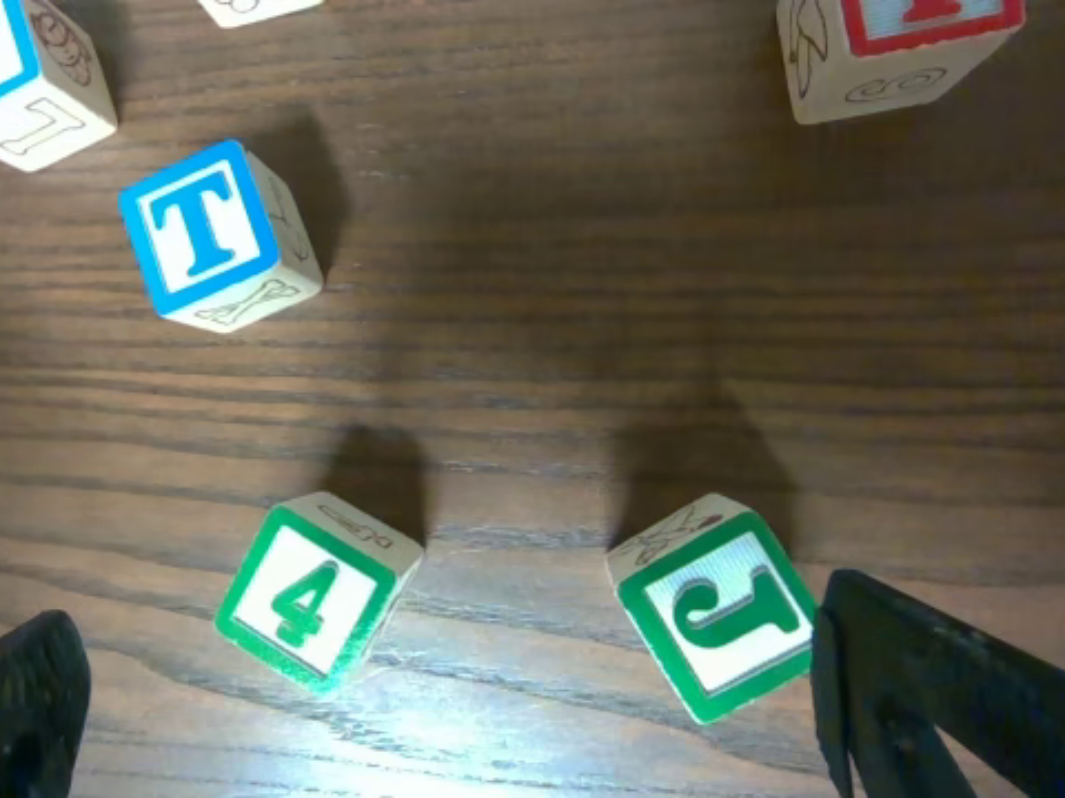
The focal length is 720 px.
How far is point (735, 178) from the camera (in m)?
0.16
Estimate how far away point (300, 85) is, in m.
0.18
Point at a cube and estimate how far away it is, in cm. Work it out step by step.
Location: (711, 590)
Edge pixels: (649, 646), (788, 563)
Size in the image = sqrt((788 - 649)^2 + (646 - 563)^2) = 162 px
Actual size: about 2.9 cm
Depth = focal length * actual size / size in the image = 720 * 2.9 / 162 = 12.9 cm
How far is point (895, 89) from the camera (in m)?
0.15
